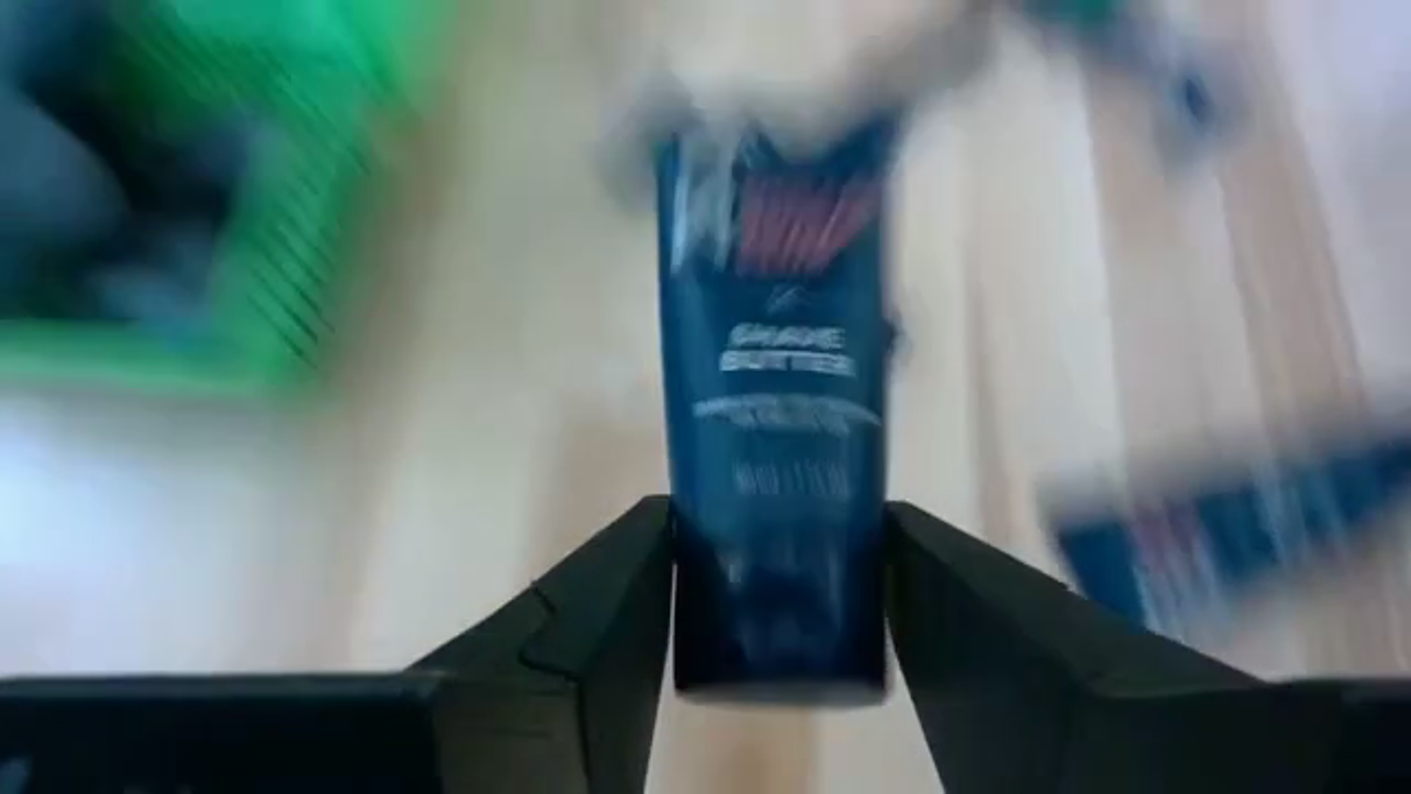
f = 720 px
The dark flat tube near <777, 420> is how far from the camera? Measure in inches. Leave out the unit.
3.6
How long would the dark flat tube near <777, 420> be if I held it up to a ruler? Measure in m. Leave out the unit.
0.073
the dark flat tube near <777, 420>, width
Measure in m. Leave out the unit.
0.030
